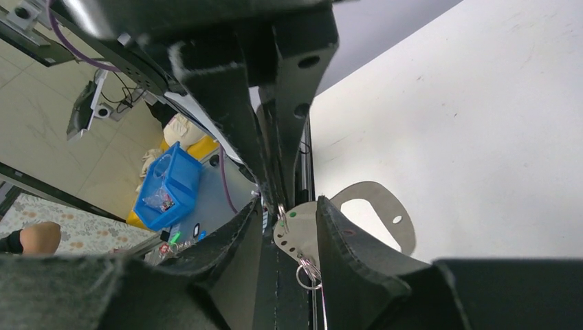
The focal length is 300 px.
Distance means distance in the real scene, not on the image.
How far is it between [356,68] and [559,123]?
1.586ft

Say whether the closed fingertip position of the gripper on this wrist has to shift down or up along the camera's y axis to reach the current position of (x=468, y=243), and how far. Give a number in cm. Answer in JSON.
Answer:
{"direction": "down", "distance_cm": 7.2}

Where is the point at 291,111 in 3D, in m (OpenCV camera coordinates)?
(0.000, -0.024, 0.129)

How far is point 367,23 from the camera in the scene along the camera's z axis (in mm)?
683

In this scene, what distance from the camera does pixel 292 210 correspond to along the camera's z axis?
18.3 centimetres

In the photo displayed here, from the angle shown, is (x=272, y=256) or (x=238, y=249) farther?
(x=272, y=256)

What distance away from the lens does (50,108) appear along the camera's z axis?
7.912 feet

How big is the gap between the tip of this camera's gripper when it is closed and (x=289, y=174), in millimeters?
19

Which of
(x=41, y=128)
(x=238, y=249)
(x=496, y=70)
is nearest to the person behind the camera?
(x=238, y=249)

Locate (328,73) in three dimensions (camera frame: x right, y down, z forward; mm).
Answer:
(96, -248, 785)

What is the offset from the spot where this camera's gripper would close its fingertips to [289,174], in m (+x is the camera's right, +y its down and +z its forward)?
(0.000, -0.014, 0.013)

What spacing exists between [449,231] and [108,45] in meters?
0.450

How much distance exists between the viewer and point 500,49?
0.478m

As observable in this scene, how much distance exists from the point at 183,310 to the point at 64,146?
9.869ft

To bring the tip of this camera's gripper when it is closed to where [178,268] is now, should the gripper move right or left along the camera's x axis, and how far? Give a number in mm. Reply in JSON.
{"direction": "left", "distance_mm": 24}

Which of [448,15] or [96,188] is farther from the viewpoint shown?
[96,188]

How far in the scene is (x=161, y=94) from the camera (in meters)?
0.419

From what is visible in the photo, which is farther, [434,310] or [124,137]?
[124,137]

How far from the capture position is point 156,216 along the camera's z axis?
88.9cm

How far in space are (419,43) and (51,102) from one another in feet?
9.525

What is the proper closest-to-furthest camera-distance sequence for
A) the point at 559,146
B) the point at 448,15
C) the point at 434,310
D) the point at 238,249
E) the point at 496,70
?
the point at 434,310, the point at 238,249, the point at 559,146, the point at 496,70, the point at 448,15

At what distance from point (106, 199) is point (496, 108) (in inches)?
111.89

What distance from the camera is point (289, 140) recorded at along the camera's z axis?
144mm

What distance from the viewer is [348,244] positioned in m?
0.086

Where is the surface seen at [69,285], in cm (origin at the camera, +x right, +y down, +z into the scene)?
(-2.4, 1.3, 3.1)

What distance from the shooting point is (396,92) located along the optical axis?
58.2 cm

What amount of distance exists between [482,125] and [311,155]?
324 millimetres
